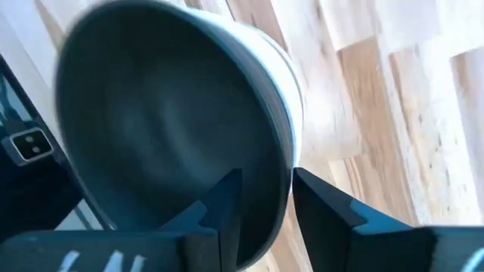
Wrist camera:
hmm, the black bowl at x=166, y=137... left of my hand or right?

left

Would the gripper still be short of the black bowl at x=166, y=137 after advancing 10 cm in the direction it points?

no

